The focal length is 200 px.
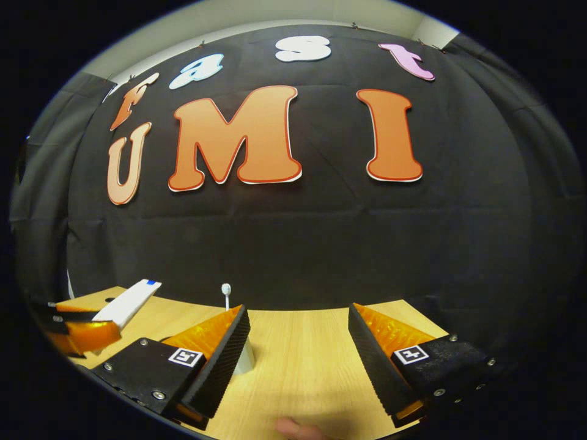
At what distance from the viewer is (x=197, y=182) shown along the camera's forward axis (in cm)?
43.2

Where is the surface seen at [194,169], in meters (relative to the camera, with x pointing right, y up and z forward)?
(-0.247, 0.144, 0.427)

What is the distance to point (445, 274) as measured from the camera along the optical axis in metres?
0.427

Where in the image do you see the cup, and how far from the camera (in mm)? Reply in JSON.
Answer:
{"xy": [245, 362], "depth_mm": 228}

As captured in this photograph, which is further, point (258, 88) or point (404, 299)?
point (404, 299)

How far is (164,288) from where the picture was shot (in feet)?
1.622

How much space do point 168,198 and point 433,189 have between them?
695mm

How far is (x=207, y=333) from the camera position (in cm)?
9.2

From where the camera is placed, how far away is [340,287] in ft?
1.506

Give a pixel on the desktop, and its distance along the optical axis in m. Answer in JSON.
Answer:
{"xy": [298, 367], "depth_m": 0.250}

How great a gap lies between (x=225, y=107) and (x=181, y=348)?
0.538m

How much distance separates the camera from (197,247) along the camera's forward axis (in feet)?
1.514

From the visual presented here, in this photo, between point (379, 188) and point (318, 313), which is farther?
point (318, 313)

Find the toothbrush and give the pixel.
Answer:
(227, 292)

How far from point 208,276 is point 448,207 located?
68.8 centimetres

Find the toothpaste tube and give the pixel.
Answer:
[129, 303]

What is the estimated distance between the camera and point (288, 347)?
0.318 meters

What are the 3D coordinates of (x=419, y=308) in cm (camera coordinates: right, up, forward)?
(39.3, -31.0, 45.2)

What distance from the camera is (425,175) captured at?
1.306ft

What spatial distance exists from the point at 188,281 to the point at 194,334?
0.480m
